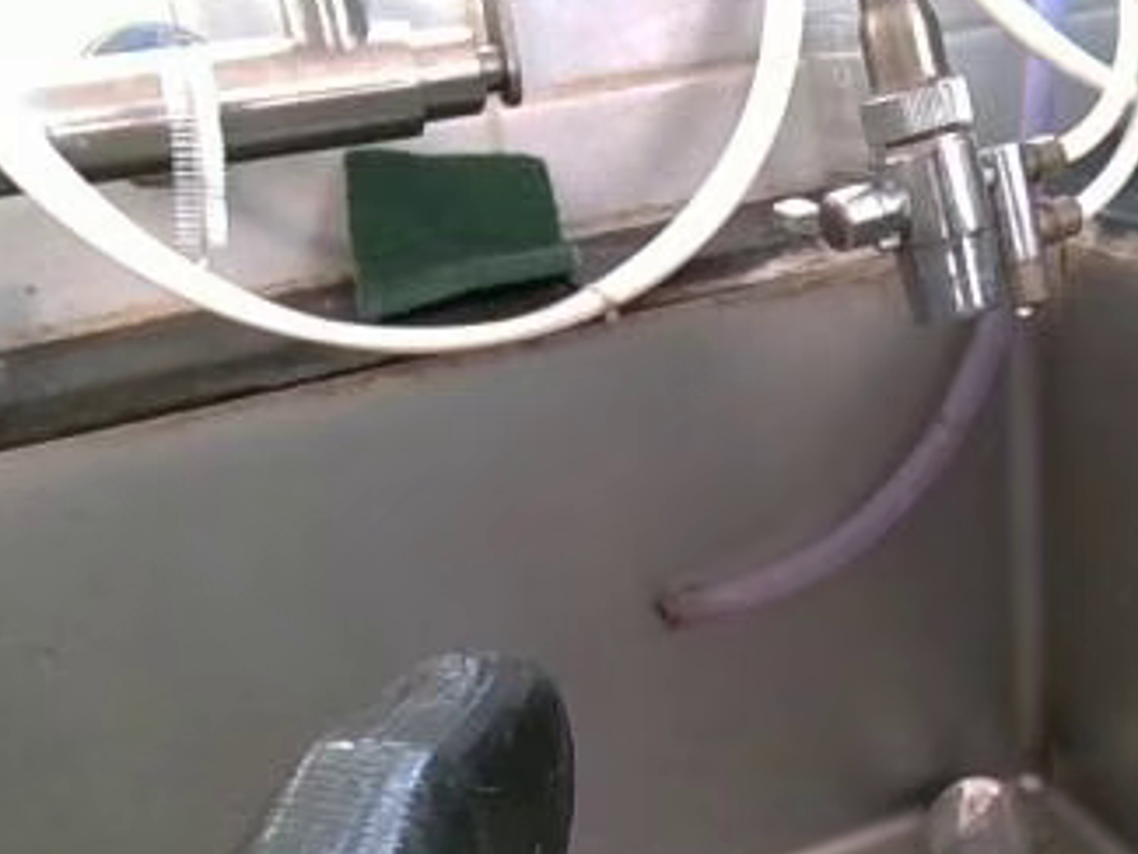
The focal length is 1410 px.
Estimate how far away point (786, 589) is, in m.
0.463
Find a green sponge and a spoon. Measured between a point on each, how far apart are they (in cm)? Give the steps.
Green sponge: pixel (442, 225), depth ≈ 41.8 cm
Spoon: pixel (978, 848), depth ≈ 49.0 cm
Gap in the image plane ≈ 26.2 cm
Depth gap = 49.0 - 41.8 = 7.2 cm
Straight-line distance = sqrt(gap in the image plane^2 + depth gap^2) = sqrt(26.2^2 + 7.2^2) = 27.2 cm
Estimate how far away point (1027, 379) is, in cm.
46.1
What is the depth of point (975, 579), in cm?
49.2
